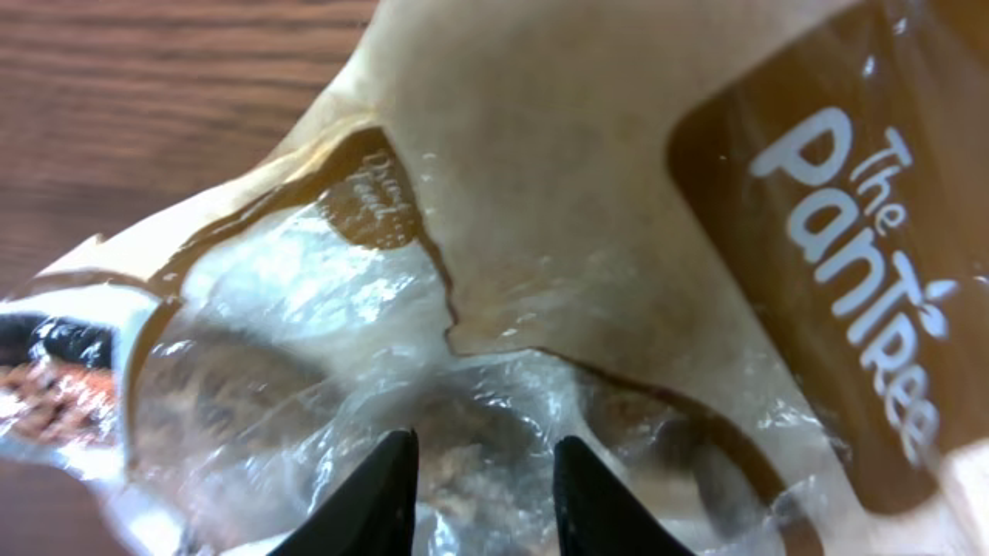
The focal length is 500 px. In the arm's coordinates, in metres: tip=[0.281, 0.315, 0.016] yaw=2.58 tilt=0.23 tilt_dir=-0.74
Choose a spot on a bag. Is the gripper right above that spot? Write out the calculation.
Bag: at (620, 232)
Where the gripper would land: (498, 432)
Gap right in the image ≈ 0.020 m
Gap up in the image ≈ 0.041 m
Image right, in the arm's axes = (cos(yaw), sin(yaw)) = (cos(2.58), sin(2.58)) = (-0.846, 0.533)
Image up, in the arm's axes = (-sin(yaw), cos(yaw)) = (-0.533, -0.846)
Move = gap right × image right + gap up × image up = 0.020 × (-0.846, 0.533) + 0.041 × (-0.533, -0.846) = (-0.039, -0.024) m
Goal = tip + move = (0.281, 0.315) + (-0.039, -0.024) = (0.242, 0.291) m
Length of the move = √((-0.039)² + (-0.024)²) = 0.046 m
Lined up (within 0.02 m)? 0.046 ≥ 0.02, so no
